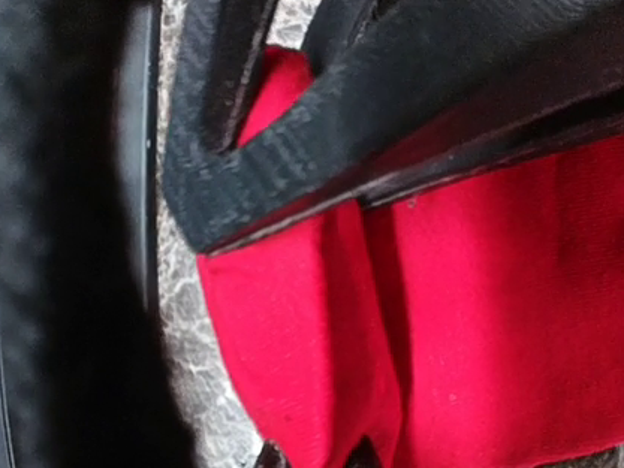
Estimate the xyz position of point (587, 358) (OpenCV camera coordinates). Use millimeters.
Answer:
(51, 22, 84)

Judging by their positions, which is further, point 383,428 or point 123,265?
point 123,265

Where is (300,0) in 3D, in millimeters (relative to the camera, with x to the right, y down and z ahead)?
(-3, -52, 107)

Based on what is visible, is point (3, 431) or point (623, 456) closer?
point (623, 456)

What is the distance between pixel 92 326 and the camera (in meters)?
0.109

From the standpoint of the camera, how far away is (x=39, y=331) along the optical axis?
0.111m

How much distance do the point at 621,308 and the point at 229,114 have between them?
3.03 inches

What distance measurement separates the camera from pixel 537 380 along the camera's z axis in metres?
0.085

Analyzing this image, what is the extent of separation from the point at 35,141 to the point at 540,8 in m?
0.123

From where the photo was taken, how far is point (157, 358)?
10.4 cm

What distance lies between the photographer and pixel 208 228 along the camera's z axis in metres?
0.075

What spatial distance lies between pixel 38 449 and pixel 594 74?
0.442 feet

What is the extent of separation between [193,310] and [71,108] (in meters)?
0.061

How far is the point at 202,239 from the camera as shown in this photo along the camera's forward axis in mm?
77

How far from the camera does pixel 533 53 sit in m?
0.033

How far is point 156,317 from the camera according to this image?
0.346ft

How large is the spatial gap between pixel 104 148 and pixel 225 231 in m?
0.058

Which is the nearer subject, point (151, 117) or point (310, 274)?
point (310, 274)

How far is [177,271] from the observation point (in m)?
0.106

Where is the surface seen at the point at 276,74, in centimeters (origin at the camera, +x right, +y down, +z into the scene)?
(-0.5, -2.3, 7.3)

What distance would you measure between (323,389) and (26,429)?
0.088 meters
